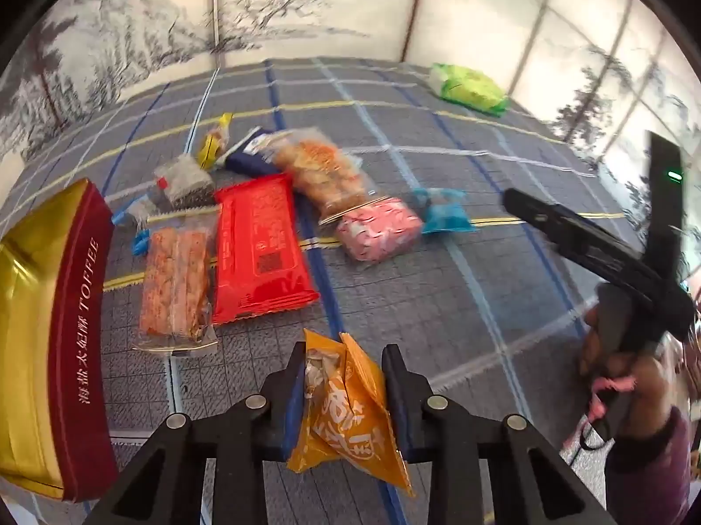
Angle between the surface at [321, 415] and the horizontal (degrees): 48
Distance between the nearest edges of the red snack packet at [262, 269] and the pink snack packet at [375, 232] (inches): 1.0
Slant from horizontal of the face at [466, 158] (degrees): 0
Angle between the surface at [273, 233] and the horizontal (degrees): 7
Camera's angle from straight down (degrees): 34
